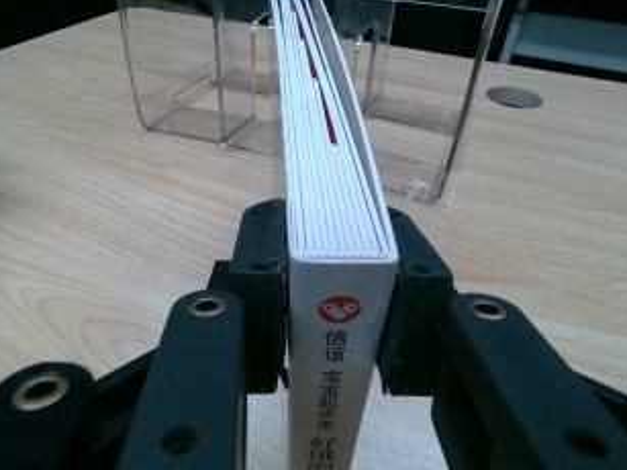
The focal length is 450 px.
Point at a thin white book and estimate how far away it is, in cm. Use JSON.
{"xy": [338, 223], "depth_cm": 8.0}
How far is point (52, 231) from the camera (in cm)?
26.6
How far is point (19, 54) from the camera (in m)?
0.51
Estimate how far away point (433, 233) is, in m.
0.26
